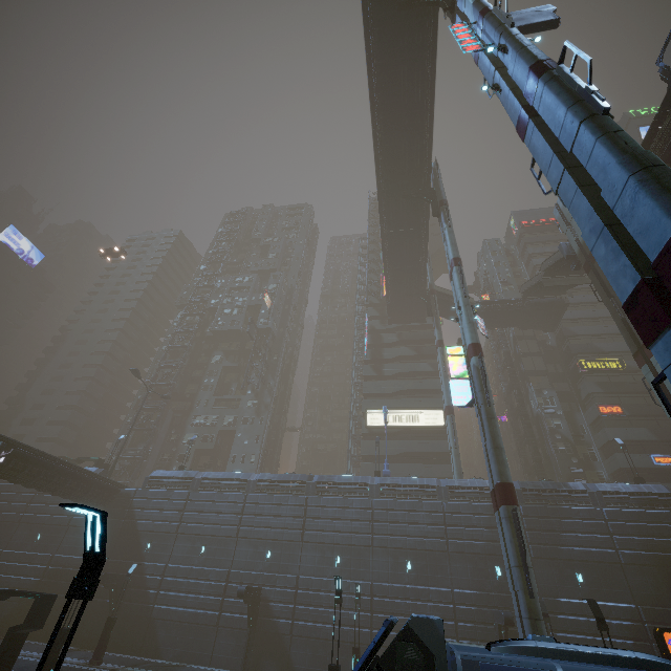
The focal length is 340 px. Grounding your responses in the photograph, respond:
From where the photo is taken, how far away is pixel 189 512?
105 feet

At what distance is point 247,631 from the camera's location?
25.0 meters

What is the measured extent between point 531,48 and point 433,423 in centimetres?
3976

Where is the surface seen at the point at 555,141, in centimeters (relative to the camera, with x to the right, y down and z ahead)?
(666, -590, 1017)

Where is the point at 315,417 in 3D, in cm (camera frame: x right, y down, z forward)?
(-479, 1927, 7856)

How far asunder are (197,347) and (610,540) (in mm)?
61993

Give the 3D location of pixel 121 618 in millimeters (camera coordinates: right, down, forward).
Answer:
(-17744, 23384, 27766)

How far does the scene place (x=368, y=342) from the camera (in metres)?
55.0

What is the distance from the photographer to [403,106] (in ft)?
102

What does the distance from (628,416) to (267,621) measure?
4372cm

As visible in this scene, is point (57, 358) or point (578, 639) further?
point (57, 358)

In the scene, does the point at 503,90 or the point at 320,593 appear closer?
the point at 503,90

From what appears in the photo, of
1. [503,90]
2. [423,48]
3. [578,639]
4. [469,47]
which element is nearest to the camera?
[503,90]

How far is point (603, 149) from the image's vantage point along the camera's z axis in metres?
7.59

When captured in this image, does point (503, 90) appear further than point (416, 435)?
No

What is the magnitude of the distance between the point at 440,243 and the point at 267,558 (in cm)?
6555

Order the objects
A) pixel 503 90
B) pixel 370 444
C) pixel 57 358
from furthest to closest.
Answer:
pixel 57 358 > pixel 370 444 > pixel 503 90

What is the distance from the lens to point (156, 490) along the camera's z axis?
111 ft

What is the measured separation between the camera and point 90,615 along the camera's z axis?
28.2 metres

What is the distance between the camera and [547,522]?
26.5m

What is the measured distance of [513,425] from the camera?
158ft

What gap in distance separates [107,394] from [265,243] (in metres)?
46.3

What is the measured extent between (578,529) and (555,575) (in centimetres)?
386
